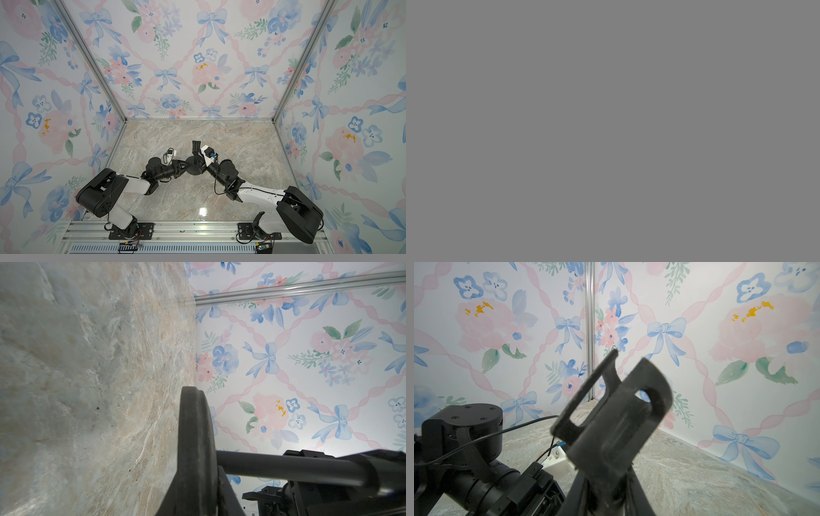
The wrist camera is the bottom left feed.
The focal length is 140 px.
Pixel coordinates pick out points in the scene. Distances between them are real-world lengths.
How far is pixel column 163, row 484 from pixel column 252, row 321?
74.1 cm
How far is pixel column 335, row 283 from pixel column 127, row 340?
91.0 cm
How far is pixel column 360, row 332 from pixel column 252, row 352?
47.1 cm
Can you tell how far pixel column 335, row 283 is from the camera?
63.3 cm
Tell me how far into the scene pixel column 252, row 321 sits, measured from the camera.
71.3 cm
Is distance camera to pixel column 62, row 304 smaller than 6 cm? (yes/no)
No
